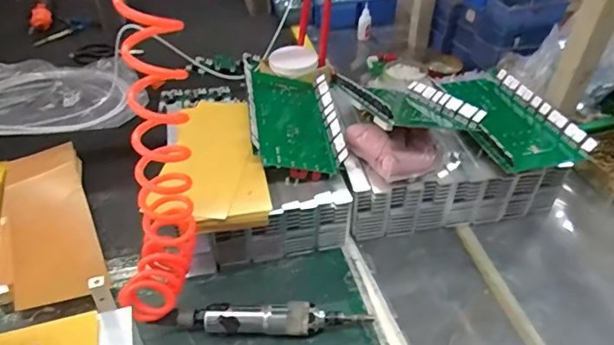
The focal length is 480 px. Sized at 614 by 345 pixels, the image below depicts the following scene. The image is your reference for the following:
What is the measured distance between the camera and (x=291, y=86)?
888mm

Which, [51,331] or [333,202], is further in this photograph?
[333,202]

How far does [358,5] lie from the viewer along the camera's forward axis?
136.9 cm

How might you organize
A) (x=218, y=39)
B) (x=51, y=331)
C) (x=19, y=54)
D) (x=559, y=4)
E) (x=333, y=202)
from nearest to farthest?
(x=51, y=331)
(x=333, y=202)
(x=559, y=4)
(x=19, y=54)
(x=218, y=39)

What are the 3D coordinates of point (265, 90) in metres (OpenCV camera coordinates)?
(-0.072, -0.143, 0.838)

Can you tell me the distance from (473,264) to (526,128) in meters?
0.246

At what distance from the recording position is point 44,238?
69.5 cm

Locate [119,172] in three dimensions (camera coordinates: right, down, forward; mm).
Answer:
(-342, -1, 878)

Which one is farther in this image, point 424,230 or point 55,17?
point 55,17

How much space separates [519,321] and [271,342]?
33.7 cm

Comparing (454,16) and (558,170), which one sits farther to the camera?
(454,16)

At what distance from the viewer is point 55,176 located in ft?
2.720

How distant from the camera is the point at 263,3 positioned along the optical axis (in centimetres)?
145.8

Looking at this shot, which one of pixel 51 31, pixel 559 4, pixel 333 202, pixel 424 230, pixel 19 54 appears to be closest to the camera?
pixel 333 202

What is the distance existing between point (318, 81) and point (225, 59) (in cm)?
37.6

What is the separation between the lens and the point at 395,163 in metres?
0.686

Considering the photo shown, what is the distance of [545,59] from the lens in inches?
35.61

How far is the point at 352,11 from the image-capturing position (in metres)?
1.371

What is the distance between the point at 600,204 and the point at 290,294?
57.8 centimetres

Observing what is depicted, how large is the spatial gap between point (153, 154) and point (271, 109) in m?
0.288

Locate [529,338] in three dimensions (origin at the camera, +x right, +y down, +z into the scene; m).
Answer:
(0.292, 0.218, 0.631)

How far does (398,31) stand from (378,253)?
819 millimetres

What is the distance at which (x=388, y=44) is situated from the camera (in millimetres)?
1359
